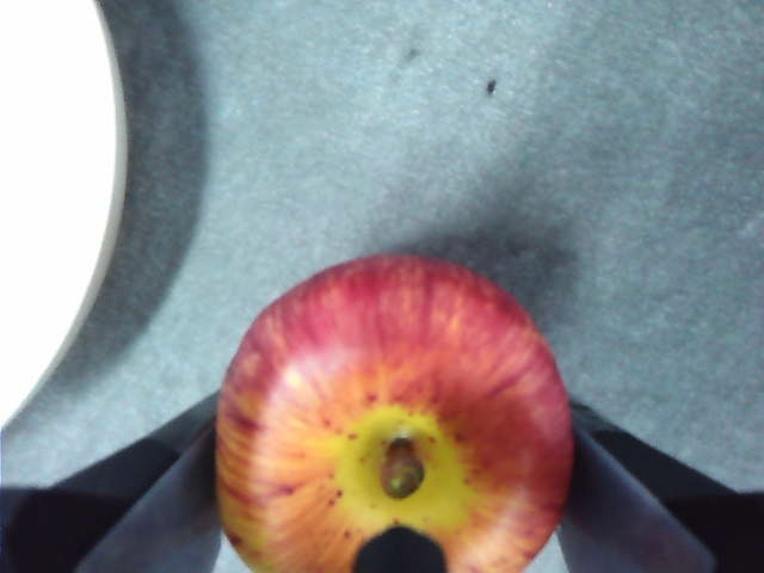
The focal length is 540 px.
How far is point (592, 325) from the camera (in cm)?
14.9
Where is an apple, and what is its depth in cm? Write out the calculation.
Location: (394, 396)
Edge pixels: (219, 414), (570, 414)
Apparent size = 570 - 219 = 351 px
True size ~ 6.6 cm
Distance = focal length * true size / apparent size = 540 * 6.6 / 351 = 10.2 cm
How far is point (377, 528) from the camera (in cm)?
9.7
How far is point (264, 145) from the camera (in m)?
0.16
